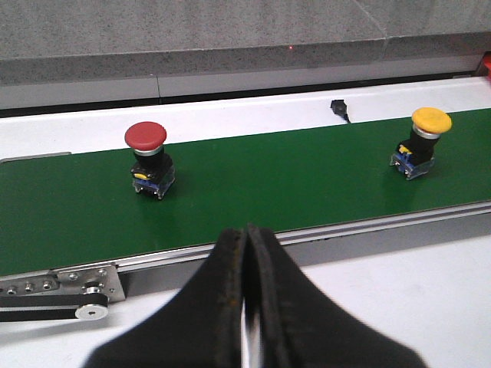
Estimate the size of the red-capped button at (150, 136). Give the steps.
True size ≈ 3.6 cm
Edges: (125, 136), (166, 136)
Size in the image = 166 − 125 = 41 px
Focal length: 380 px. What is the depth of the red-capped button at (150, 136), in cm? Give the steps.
Depth = focal length × true size / size in the image = 380 × 3.6 / 41 = 33.4 cm
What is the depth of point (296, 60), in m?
0.61
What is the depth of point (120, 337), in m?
0.06
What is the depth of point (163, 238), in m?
0.36
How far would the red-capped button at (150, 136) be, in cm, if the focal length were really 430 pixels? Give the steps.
Depth = focal length × true size / size in the image = 430 × 3.6 / 41 = 37.8 cm
